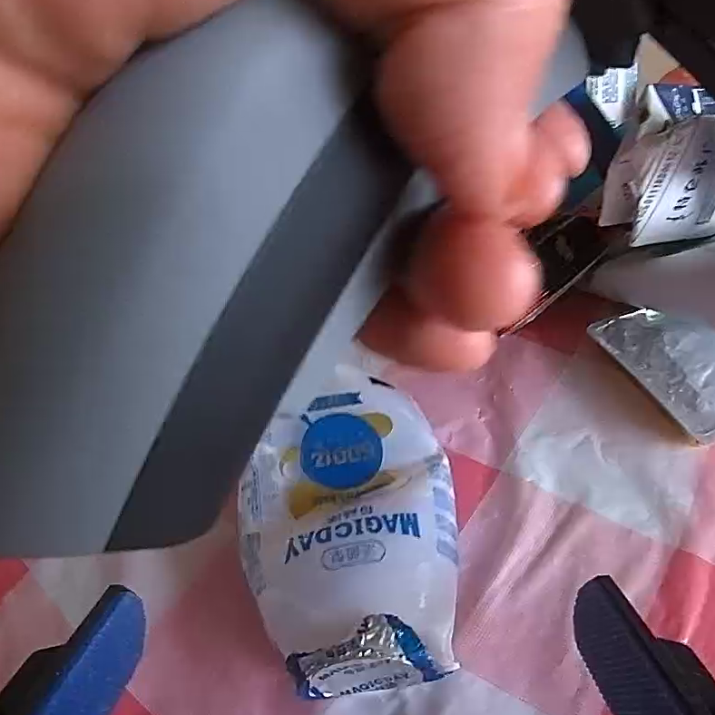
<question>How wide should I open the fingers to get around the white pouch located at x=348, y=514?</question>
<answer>55 mm.</answer>
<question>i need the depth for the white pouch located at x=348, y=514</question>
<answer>132 mm.</answer>
